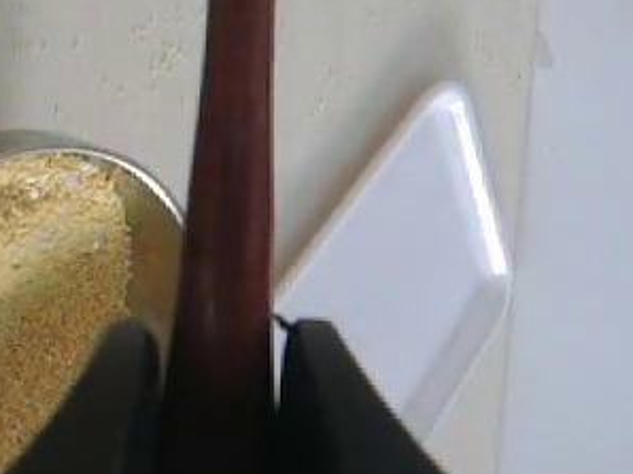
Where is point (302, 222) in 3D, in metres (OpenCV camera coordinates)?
(-0.006, -0.007, 0.460)

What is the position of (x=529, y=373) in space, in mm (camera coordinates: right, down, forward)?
(133, 84, 690)

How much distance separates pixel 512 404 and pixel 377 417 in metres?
0.631

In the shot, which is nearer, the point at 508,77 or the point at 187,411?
the point at 187,411

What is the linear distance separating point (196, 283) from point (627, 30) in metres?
0.495

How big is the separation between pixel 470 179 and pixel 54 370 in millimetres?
312

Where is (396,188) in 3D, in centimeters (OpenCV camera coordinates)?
(3.9, -2.4, 51.5)

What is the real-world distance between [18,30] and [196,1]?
7.9cm

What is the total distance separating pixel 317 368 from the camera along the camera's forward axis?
0.105 metres

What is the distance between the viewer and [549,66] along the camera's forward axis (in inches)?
23.42

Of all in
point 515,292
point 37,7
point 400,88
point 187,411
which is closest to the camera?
point 187,411

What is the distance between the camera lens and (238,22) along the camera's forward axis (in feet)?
0.358

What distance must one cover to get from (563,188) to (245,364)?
53.8 cm

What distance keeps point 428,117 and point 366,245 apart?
0.070 meters

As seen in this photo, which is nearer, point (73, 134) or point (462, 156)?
point (73, 134)

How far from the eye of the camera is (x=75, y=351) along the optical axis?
315mm

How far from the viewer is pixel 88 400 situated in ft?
0.317

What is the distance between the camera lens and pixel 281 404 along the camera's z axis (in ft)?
0.348

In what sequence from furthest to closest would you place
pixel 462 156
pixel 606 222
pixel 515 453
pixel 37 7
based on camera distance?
pixel 515 453
pixel 606 222
pixel 462 156
pixel 37 7

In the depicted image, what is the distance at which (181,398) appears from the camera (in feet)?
0.335

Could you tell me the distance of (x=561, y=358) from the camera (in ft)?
2.191

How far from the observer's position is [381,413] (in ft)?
0.322

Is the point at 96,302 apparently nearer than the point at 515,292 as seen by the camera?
Yes
